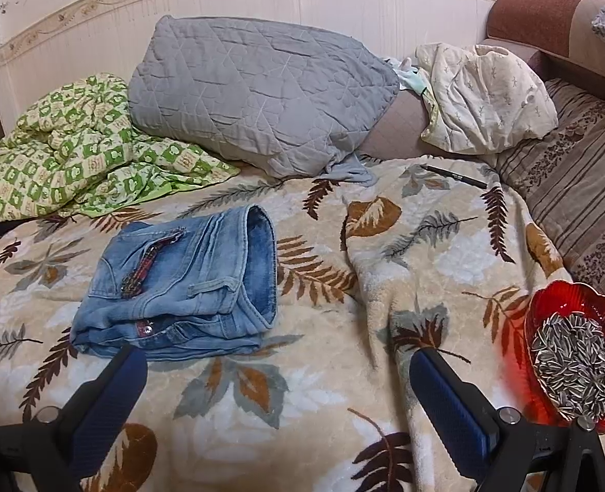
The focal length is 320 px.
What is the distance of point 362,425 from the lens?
0.244m

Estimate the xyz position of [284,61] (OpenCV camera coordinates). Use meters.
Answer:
(-0.029, -0.386, 0.582)

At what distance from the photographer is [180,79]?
0.593m

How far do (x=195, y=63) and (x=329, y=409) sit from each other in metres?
0.702

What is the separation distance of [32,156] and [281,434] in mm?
771

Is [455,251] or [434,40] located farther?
[434,40]

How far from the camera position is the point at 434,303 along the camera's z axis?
36.2cm

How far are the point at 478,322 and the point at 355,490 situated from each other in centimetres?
23.6

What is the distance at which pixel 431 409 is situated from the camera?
0.289 ft

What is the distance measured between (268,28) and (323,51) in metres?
0.144

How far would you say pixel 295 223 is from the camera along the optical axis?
0.503 meters

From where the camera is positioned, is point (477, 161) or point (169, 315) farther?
point (477, 161)

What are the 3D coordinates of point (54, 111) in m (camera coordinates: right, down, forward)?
(-0.628, -0.357, 0.575)

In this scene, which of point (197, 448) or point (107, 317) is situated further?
point (107, 317)

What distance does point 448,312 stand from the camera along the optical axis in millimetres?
351

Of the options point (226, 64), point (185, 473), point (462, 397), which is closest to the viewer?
point (462, 397)

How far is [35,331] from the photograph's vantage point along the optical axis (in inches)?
11.83

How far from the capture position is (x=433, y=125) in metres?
0.671

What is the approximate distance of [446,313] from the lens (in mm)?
349

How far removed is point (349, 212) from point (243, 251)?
0.239 metres

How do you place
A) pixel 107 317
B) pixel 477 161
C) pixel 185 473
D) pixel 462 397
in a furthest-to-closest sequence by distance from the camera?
1. pixel 477 161
2. pixel 107 317
3. pixel 185 473
4. pixel 462 397

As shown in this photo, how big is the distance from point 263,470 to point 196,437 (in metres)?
0.067

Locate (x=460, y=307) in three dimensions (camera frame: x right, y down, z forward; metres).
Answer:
(0.198, 0.074, 0.354)
